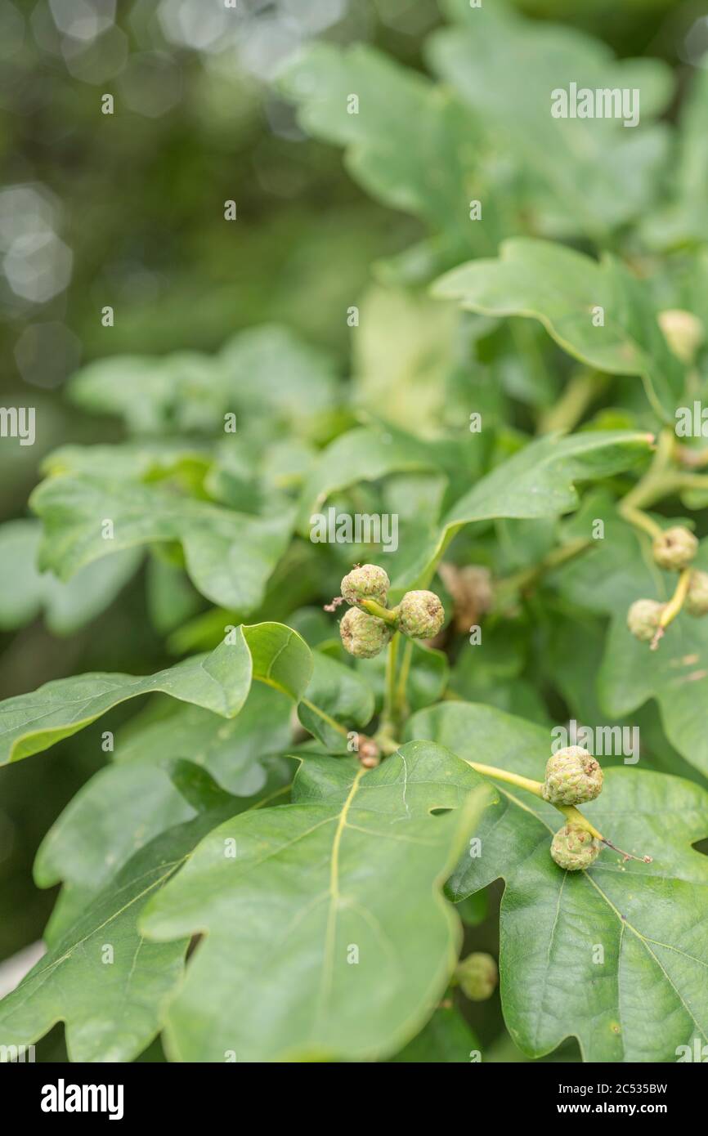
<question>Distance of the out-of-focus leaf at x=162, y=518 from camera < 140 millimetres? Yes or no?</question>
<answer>no</answer>
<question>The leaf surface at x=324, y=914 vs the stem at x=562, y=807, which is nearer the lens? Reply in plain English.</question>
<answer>Comparing how far the leaf surface at x=324, y=914 and the stem at x=562, y=807 are from the camera, the nearer is the leaf surface.</answer>
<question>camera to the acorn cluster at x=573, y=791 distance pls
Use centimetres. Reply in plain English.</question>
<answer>Looking through the camera, the acorn cluster at x=573, y=791 is about 25.1 centimetres away.</answer>
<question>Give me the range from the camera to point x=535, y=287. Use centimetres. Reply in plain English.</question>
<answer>From the lens, point x=535, y=287 is about 30.8 centimetres away.</answer>
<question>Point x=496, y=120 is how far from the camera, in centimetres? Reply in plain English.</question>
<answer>The z-distance from the camera to point x=496, y=120 is 43.0 centimetres.</answer>
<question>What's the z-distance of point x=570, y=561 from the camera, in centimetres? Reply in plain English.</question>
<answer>The range from the camera to point x=570, y=561 is 32.9 centimetres.</answer>
